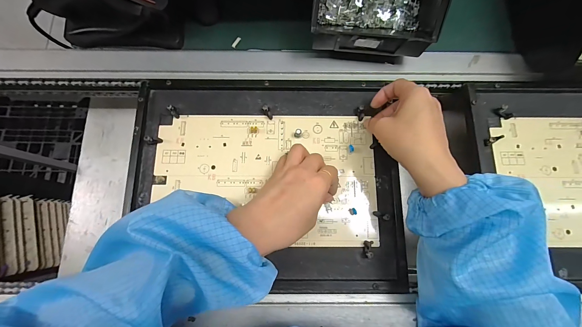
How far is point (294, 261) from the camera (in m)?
0.329
